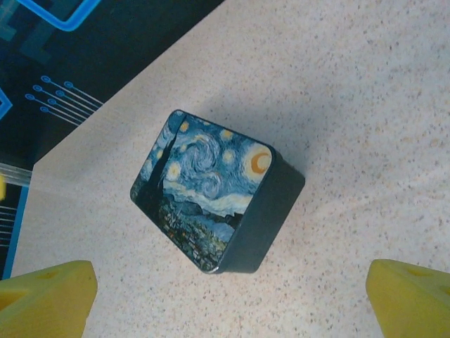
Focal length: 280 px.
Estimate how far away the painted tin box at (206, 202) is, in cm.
27.1
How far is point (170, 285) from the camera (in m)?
0.362
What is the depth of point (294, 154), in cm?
31.3
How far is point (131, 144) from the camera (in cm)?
53.1
